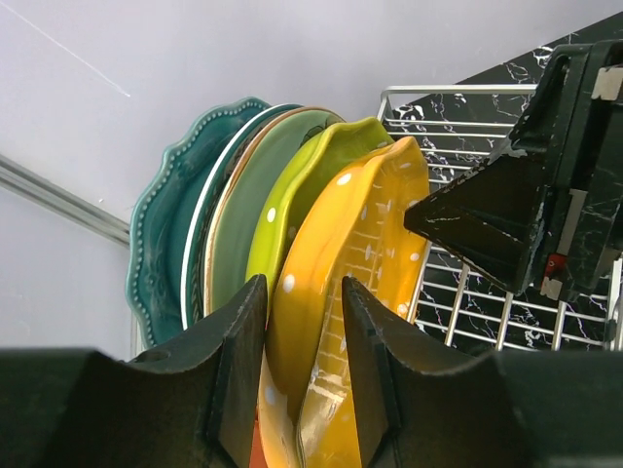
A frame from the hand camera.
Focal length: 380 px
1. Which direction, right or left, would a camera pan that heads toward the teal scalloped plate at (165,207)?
Left
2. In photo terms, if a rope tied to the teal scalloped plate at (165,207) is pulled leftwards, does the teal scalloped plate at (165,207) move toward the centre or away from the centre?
Away from the centre
